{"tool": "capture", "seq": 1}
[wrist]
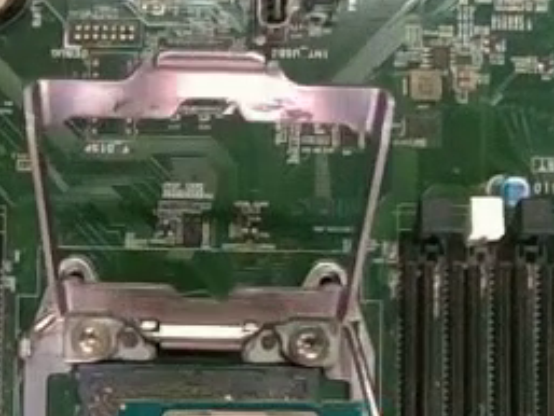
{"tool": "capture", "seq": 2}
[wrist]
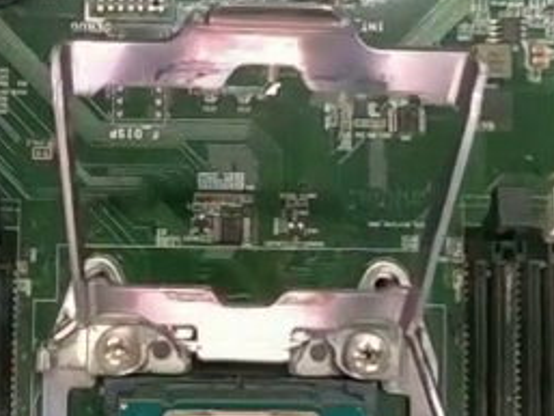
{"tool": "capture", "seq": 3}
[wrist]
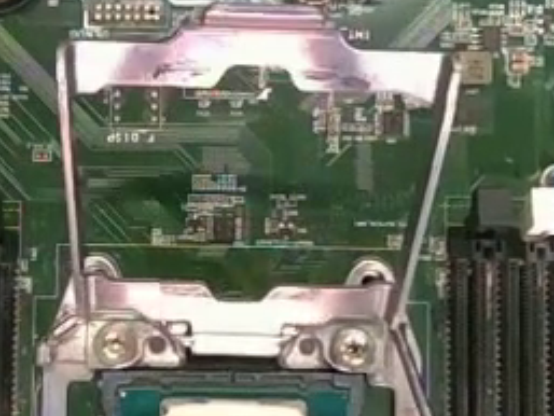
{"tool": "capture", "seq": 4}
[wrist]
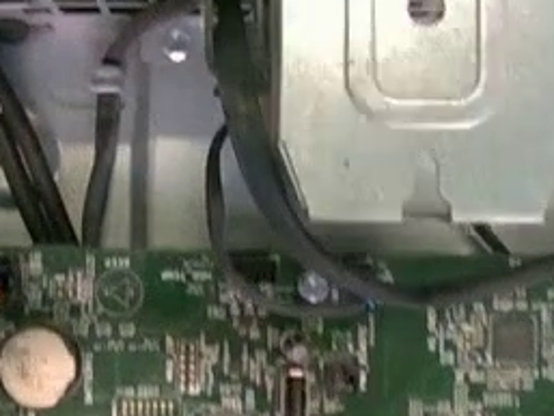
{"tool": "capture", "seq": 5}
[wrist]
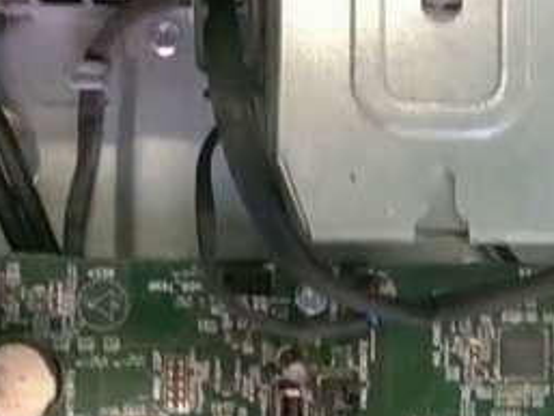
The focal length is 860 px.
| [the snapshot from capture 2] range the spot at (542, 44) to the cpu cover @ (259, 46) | 7.7 cm. |
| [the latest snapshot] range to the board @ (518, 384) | 21.6 cm. |
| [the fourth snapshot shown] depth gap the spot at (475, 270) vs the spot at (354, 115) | 8.4 cm. |
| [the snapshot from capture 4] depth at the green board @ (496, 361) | 22.9 cm. |
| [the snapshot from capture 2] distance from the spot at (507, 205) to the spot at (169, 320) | 6.4 cm. |
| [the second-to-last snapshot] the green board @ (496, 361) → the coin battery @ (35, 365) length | 11.8 cm. |
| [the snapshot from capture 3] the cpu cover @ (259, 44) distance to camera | 12.6 cm. |
